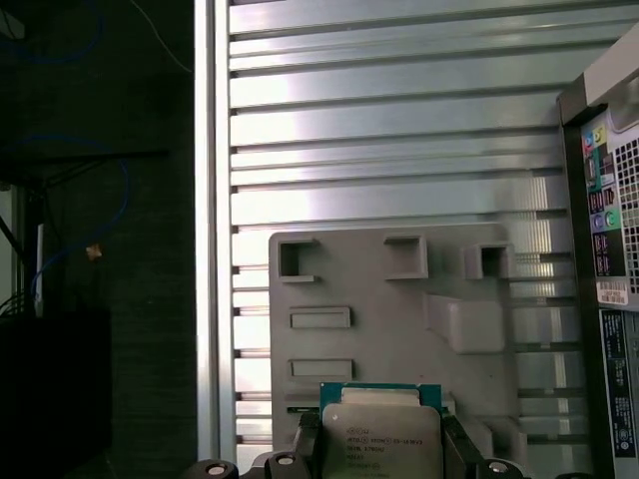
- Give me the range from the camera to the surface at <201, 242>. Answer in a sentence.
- The depth is 39.5 cm.
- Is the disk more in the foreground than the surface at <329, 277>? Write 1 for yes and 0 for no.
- I can't find the disk in this picture.
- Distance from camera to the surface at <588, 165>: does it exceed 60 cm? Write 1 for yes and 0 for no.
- 0
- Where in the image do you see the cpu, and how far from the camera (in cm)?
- <379, 436>, 14.1 cm
